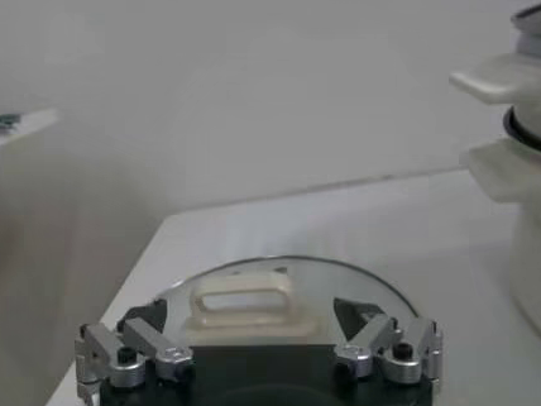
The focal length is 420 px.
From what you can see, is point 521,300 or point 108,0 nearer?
point 521,300

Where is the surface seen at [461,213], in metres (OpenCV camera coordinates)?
(0.224, 0.012, 0.518)

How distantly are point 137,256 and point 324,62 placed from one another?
0.458 metres

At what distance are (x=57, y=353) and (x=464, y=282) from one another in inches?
32.31

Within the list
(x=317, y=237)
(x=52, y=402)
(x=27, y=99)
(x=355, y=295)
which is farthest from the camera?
(x=27, y=99)

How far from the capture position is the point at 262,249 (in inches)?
20.46

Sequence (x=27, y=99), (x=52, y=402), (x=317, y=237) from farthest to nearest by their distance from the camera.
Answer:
(x=27, y=99), (x=317, y=237), (x=52, y=402)

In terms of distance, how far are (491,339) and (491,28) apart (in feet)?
1.402

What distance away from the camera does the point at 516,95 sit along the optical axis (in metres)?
0.240

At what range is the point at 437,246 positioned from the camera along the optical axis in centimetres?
45.9

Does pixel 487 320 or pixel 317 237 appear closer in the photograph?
pixel 487 320

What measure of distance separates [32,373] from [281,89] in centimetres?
82.1

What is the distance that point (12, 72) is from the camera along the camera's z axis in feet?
2.070

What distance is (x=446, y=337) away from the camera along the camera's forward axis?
0.334 meters

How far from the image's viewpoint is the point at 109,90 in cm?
63.4

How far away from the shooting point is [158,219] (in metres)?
0.715

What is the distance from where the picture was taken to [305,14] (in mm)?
580

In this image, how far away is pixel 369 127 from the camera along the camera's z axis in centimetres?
63.4

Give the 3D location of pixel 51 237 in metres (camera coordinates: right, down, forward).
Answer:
(-0.412, 0.064, 0.741)

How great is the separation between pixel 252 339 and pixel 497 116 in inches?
19.18

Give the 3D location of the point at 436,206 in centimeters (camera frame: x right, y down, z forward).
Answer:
(20.5, 0.5, 54.4)

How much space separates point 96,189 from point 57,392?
426mm

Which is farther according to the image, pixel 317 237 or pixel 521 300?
pixel 317 237
